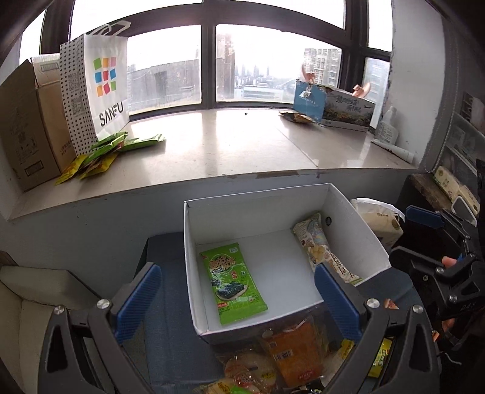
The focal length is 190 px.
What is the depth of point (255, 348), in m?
0.227
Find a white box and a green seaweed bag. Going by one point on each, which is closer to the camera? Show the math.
White box: pixel (260, 220), depth: about 36.5 cm
Green seaweed bag: pixel (238, 297), depth: about 28.5 cm
Comparison: 28.5 < 36.5
Closer: green seaweed bag
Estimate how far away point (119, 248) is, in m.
0.390
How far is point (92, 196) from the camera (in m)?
0.284
